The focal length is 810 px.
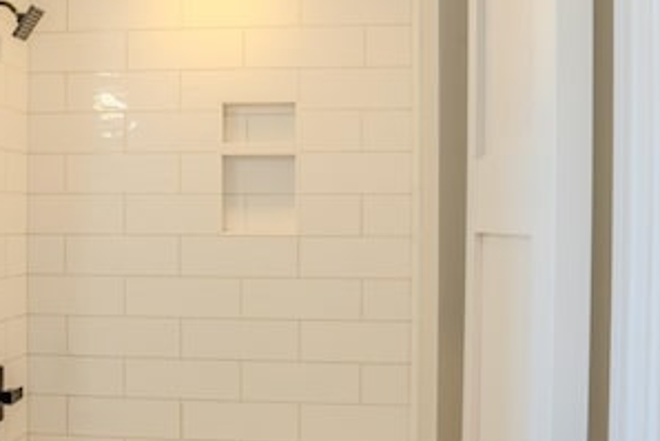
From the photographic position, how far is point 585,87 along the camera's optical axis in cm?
77

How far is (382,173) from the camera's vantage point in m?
3.45

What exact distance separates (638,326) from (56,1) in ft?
11.0

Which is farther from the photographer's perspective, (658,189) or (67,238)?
(67,238)

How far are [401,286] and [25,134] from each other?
177cm

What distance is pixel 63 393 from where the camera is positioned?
350 centimetres

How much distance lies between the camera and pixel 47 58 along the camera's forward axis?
3526 millimetres

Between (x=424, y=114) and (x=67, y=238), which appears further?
(x=67, y=238)

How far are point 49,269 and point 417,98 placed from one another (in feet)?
6.29

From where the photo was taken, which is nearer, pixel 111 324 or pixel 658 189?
pixel 658 189

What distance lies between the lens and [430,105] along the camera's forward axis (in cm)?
201

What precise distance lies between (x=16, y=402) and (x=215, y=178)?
4.11ft

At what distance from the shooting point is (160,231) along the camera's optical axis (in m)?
3.50

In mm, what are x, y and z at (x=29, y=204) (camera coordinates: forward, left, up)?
(3527, 1339, 69)

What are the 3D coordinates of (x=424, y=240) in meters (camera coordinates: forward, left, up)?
(2.09, -0.24, -0.05)

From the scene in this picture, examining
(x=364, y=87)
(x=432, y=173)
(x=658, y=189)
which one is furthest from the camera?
(x=364, y=87)

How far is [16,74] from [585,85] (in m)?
3.11

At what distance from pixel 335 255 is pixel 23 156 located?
4.71 feet

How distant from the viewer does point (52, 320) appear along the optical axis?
3.51m

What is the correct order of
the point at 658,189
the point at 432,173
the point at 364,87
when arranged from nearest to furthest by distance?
the point at 658,189 < the point at 432,173 < the point at 364,87

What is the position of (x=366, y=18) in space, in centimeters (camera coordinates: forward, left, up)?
(346, -15, 85)

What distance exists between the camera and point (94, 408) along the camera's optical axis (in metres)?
3.50

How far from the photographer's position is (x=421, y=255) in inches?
85.5
